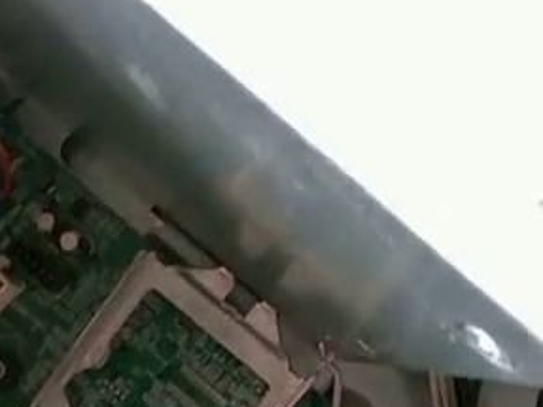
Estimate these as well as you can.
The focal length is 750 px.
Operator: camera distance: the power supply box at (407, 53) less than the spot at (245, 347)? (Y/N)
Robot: Y
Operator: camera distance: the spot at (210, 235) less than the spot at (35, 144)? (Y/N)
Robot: Y
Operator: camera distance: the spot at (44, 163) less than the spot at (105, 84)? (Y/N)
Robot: N
